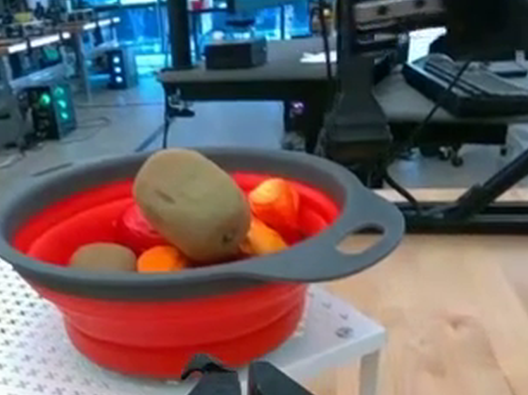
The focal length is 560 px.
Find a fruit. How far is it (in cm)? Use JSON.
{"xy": [190, 199], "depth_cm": 28.0}
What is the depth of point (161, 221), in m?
0.291
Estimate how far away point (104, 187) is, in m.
0.381
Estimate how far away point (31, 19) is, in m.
5.109
